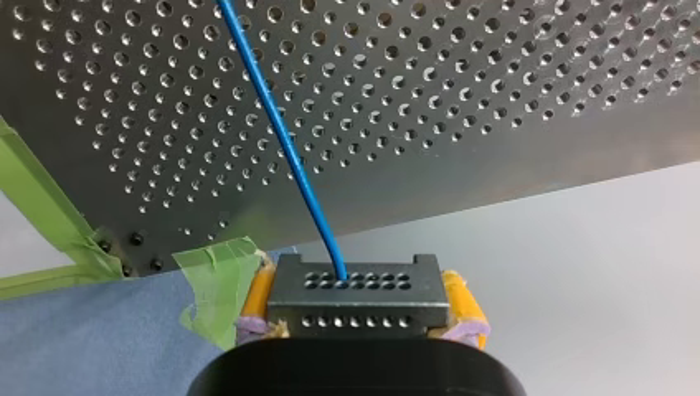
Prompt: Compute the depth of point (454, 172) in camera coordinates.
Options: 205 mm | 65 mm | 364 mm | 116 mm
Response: 364 mm

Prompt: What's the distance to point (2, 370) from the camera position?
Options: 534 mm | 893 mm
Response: 534 mm

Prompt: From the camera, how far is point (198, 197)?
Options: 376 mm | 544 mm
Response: 376 mm

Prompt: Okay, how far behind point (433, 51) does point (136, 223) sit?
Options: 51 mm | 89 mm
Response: 89 mm

